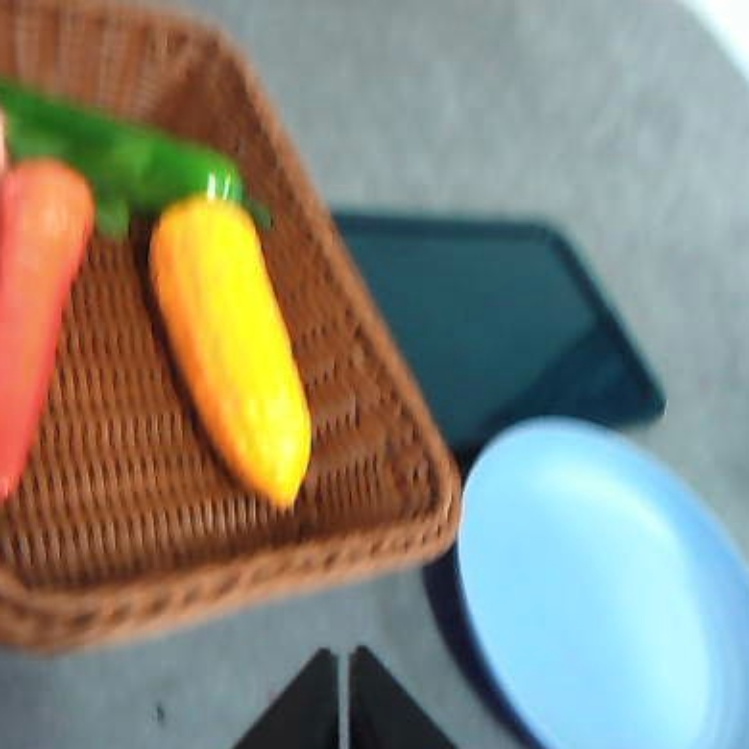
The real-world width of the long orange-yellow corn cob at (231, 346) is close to 48 mm.
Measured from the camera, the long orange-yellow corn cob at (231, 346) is 350 mm away.
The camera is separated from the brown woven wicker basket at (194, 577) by 277 mm.
